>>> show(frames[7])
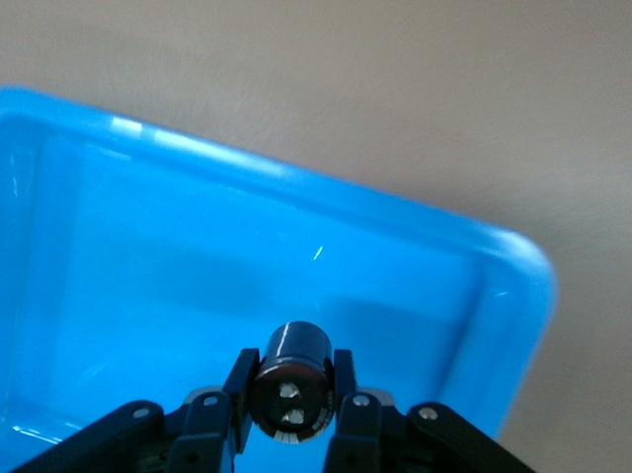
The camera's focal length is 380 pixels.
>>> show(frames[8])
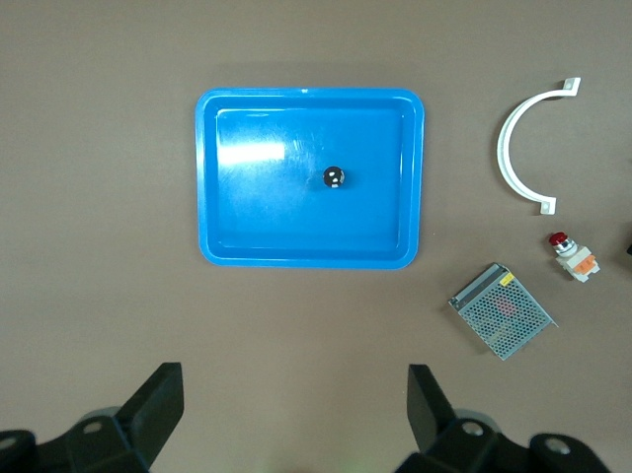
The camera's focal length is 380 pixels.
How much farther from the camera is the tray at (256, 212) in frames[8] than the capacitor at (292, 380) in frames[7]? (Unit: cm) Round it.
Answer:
47 centimetres
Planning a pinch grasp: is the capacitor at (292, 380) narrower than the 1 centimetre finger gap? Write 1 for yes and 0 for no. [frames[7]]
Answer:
0
